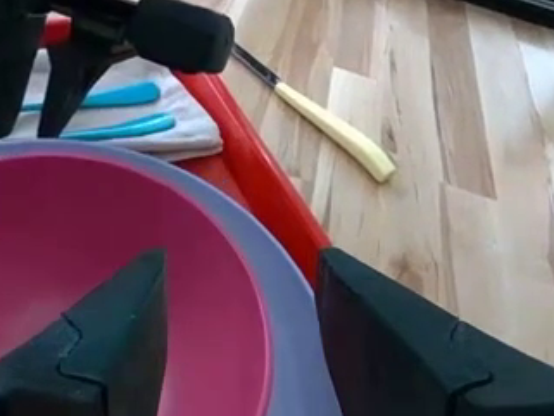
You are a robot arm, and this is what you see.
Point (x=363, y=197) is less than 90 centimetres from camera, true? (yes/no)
Yes.
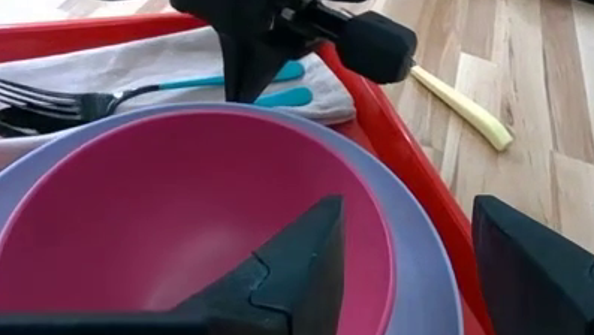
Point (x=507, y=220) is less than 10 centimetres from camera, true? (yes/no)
Yes.
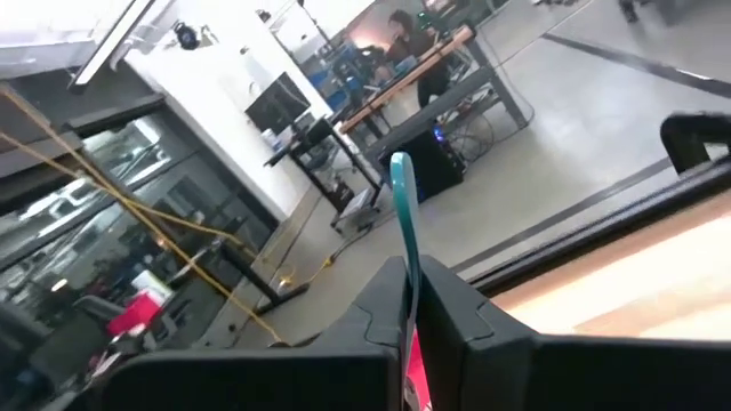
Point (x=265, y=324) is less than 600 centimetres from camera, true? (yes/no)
Yes.
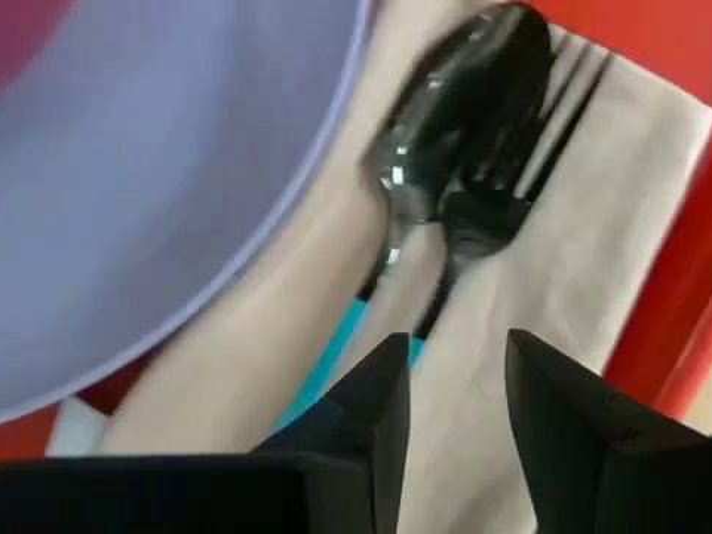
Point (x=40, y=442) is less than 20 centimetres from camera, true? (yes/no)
Yes.
